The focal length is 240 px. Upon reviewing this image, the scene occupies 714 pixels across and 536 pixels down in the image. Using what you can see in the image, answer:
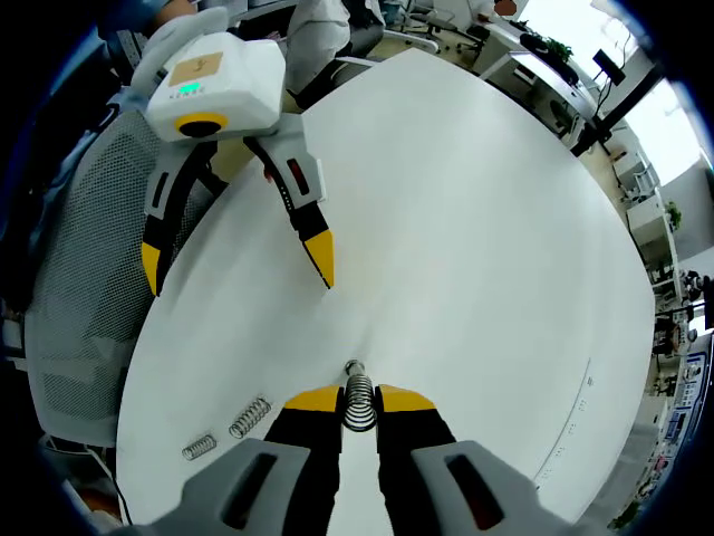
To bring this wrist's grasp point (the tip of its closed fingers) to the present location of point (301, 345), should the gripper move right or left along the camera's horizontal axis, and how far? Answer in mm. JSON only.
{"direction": "left", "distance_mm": 56}

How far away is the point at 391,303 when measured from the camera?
213mm

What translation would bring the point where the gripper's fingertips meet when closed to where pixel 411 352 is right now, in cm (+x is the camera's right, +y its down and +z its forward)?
(4.2, 0.8, 8.0)

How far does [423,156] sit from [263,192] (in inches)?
7.46

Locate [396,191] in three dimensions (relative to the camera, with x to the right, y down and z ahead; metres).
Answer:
(0.038, -0.091, 0.238)

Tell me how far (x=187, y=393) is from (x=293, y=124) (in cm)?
25.8

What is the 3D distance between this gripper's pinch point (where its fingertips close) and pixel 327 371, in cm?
7.9

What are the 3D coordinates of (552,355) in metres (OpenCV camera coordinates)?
(0.253, 0.104, 0.221)

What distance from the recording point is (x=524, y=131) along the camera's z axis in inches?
12.21

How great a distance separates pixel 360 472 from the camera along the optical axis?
0.174 m

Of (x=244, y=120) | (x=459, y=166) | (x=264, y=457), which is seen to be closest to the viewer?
(x=264, y=457)

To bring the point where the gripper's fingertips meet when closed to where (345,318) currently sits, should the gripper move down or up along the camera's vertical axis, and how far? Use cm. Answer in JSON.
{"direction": "up", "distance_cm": 2.5}

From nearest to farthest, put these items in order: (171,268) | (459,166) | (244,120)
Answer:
(244,120) < (171,268) < (459,166)

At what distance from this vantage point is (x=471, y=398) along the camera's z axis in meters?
0.201

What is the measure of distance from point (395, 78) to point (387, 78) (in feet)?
0.048

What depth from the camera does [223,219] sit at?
211 millimetres

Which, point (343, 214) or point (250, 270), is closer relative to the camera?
point (250, 270)

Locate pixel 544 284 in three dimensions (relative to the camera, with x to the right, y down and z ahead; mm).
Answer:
(241, 10, 240)

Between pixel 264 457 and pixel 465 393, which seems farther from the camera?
pixel 465 393

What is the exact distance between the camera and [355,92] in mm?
271

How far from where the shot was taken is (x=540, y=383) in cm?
21.2

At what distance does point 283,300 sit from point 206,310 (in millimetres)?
81

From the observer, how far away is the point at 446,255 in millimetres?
229

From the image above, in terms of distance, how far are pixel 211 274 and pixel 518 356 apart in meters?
0.341

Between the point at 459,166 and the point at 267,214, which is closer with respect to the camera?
the point at 267,214

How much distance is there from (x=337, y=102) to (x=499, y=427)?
0.462 meters

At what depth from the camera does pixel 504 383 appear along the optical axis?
0.208m
